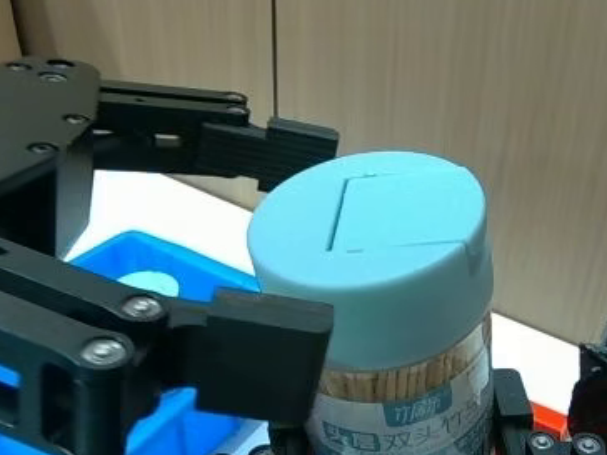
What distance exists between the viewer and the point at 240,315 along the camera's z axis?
10.7cm

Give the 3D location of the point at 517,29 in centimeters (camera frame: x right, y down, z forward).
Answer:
(15.8, -14.7, 46.4)

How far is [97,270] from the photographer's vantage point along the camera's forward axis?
53.7cm

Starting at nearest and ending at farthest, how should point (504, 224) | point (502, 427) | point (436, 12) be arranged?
point (502, 427) < point (436, 12) < point (504, 224)

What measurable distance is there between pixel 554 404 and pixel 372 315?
0.44 m

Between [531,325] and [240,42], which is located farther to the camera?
[240,42]

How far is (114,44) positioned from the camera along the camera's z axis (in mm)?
758

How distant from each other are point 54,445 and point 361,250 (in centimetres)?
5.3

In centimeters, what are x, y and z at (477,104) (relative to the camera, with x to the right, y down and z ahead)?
(14.0, -9.9, 51.0)

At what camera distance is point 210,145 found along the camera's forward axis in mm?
171

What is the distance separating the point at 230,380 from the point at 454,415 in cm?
5.1

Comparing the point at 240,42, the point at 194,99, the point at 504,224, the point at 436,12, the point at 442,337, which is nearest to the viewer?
the point at 442,337

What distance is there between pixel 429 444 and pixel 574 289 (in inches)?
17.49

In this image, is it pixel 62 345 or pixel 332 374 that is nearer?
pixel 62 345

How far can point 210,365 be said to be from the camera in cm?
10.0

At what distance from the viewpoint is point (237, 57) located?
0.65m

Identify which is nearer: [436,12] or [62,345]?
[62,345]

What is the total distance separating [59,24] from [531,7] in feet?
1.90

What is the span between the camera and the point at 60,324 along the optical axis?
91 mm

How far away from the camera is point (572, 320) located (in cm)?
54.0

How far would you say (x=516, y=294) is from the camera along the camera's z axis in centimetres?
56.5

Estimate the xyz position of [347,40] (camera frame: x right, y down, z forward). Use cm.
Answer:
(3.9, -16.2, 56.3)

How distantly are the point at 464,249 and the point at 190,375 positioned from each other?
4.8 centimetres
